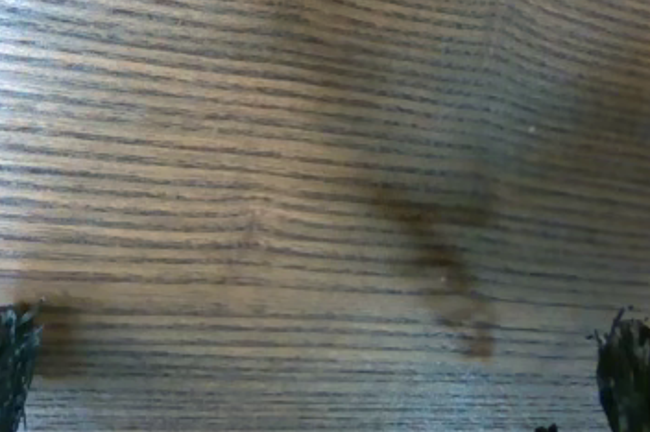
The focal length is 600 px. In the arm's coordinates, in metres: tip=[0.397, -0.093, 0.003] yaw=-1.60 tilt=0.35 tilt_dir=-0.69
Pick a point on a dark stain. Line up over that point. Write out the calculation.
Dark stain: pixel (449, 285)
Where the gripper would land: (302, 307)
Gap right in the picture ≈ 0.028 m
Gap up in the picture ≈ 0.001 m
Picture right, in the arm's axes = (cos(yaw), sin(yaw)) = (cos(-1.60), sin(-1.60)) = (-0.029, -1.000)
Picture up, in the arm's axes = (-sin(yaw), cos(yaw)) = (1.000, -0.029)
Move = gap right × picture right + gap up × picture up = 0.028 × (-0.029, -1.000) + 0.001 × (1.000, -0.029) = (0.000, -0.028) m
Target = tip + move = (0.397, -0.093) + (0.000, -0.028) = (0.397, -0.121) m
Distance to move = √(0.000² + (-0.028)²) = 0.028 m
Lined up before moving (within 0.02 m)? 0.028 ≥ 0.02, so no
